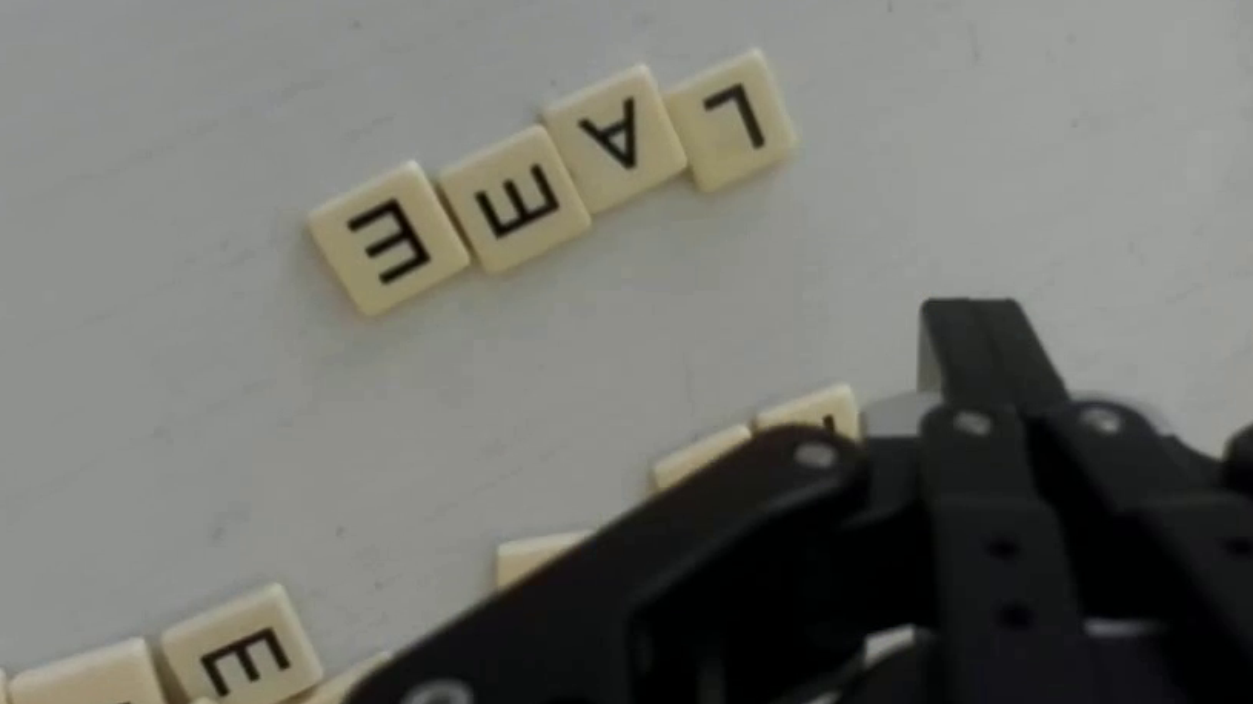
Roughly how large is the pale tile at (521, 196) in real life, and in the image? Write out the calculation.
Real size ≈ 1.9 cm
Opposite edges: (461, 228), (568, 173)
Size in the image = sqrt((568 - 461)^2 + (228 - 173)^2) = 120 px
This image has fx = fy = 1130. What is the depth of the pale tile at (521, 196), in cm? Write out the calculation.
Depth = focal length * real size / size in the image = 1130 * 1.9 / 120 = 17.9 cm
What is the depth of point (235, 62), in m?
0.16
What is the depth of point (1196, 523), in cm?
10.1
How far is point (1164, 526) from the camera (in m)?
0.10
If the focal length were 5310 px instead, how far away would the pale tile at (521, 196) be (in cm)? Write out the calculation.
Depth = focal length * real size / size in the image = 5310 * 1.9 / 120 = 84.1 cm
